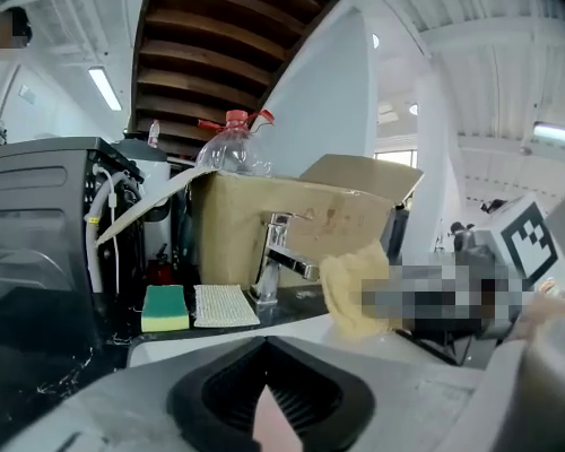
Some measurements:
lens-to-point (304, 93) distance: 127.3 centimetres
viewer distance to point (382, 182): 63.5 centimetres
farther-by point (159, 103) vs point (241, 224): 98.4 centimetres
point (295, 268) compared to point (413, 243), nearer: Point (295, 268)
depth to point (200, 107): 150.8 centimetres
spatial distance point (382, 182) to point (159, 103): 202.8 centimetres
